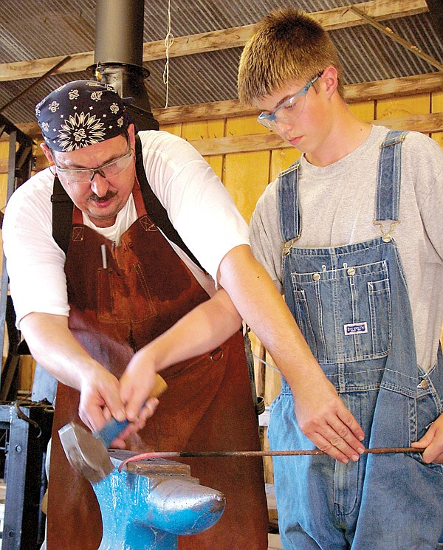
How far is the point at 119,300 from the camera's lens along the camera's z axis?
2086mm

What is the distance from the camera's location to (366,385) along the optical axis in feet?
5.60

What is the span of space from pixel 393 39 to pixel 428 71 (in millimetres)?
567

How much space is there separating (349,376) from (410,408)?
17 cm

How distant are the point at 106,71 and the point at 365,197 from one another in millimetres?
2071

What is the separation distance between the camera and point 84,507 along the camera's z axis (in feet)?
6.58

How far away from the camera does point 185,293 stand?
207 centimetres

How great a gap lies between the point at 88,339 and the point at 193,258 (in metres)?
0.42

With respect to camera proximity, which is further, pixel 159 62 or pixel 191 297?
pixel 159 62

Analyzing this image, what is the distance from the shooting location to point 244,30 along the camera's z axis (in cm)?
473

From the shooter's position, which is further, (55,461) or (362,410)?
(55,461)

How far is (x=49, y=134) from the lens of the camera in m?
1.88

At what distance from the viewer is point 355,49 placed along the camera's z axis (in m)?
4.73

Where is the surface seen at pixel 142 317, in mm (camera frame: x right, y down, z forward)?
(-238, 128, 2082)

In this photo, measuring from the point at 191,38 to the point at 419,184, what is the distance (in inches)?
142

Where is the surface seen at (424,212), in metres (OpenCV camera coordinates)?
(0.50, -0.15, 1.72)

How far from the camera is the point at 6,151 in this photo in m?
6.66

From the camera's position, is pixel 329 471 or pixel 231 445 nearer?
pixel 329 471

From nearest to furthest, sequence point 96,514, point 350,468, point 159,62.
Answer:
point 350,468
point 96,514
point 159,62

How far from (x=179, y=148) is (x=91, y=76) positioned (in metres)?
1.93

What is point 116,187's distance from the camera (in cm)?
195

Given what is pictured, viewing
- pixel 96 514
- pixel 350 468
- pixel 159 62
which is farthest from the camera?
pixel 159 62

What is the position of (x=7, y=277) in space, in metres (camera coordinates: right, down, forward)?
(-1.81, 0.02, 5.88)
